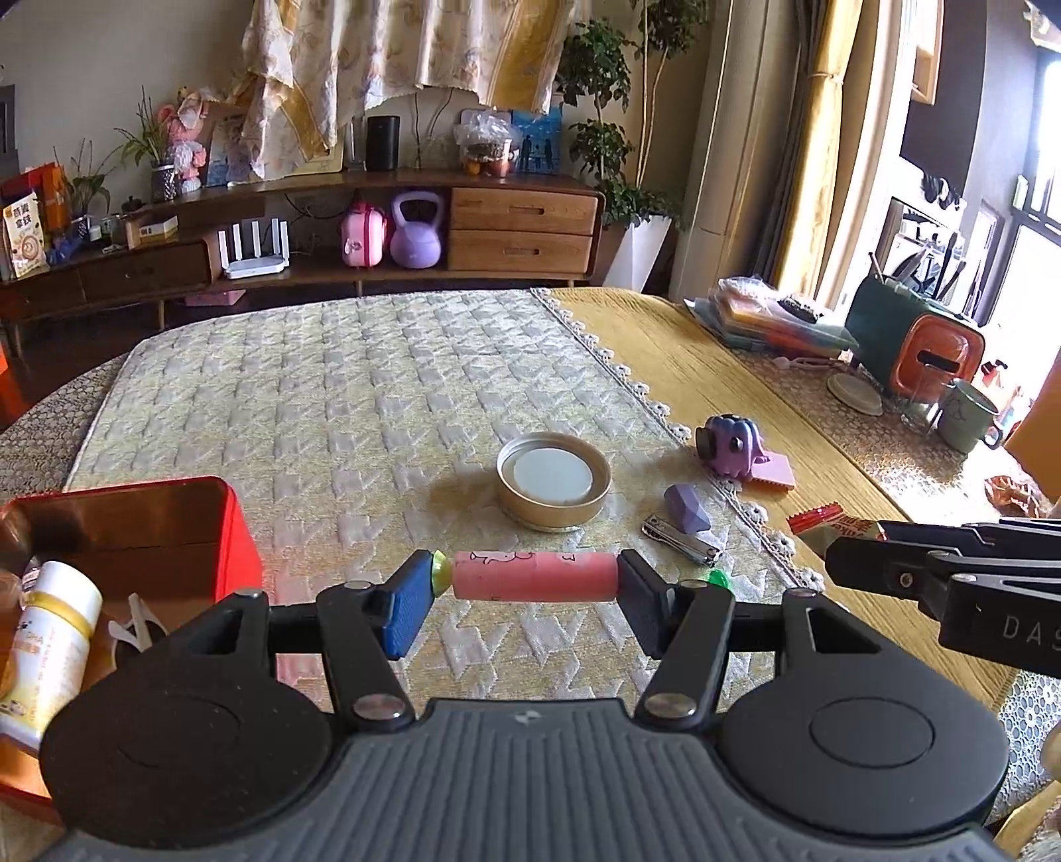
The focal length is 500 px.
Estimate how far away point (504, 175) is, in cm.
154.6
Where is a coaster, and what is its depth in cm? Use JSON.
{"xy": [856, 393], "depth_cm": 52.0}
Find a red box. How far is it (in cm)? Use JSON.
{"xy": [126, 524], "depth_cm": 22.1}
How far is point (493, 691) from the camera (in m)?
0.22
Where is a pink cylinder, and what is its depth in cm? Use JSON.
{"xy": [534, 575], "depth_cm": 13.9}
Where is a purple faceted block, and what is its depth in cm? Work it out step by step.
Location: (687, 508)
Edge pixels: (673, 484), (696, 533)
Apparent size = sqrt((696 - 673)**2 + (533 - 484)**2) = 54 px
True size ~ 3.7 cm
Distance = focal length * true size / apparent size = 500 * 3.7 / 54 = 34.3 cm
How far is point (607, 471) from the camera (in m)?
0.33
